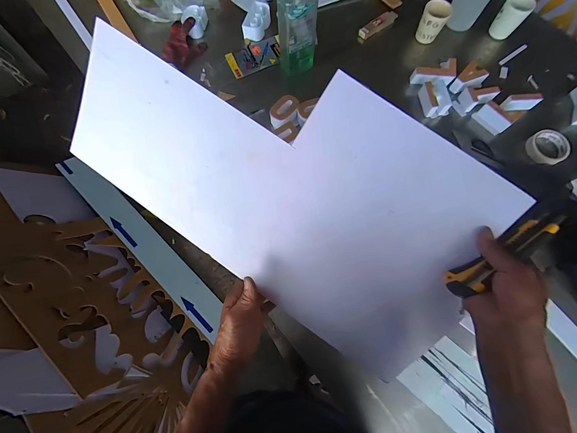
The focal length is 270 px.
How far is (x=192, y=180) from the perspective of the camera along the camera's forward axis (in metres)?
0.415

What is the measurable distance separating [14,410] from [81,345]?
24.9 cm

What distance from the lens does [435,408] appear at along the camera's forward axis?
0.547m

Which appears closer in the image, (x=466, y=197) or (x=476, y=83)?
(x=466, y=197)

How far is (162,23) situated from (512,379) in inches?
45.92

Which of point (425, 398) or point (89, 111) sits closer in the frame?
point (89, 111)

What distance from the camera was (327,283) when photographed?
1.372 ft

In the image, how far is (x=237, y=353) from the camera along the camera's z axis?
359mm

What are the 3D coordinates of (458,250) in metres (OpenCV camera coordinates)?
(0.234, 0.047, 0.365)

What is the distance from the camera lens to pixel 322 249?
0.409m

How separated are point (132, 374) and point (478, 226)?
118.5cm

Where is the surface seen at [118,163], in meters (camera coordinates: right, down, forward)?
(-0.279, -0.086, 0.436)

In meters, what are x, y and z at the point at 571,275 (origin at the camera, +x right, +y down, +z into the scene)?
(0.654, 0.137, 0.613)

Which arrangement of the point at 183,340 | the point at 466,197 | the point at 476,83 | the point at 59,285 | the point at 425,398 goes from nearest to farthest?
the point at 466,197
the point at 425,398
the point at 476,83
the point at 59,285
the point at 183,340

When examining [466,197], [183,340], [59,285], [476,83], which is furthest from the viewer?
[183,340]

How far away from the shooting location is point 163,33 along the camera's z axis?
0.862 meters

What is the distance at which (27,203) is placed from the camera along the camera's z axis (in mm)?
1216

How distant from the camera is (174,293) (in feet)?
4.256

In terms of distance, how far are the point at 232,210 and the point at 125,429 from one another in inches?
36.34

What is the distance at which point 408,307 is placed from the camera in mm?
420

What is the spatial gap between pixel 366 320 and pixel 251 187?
0.277m

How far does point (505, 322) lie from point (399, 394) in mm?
386

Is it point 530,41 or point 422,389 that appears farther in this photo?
point 530,41
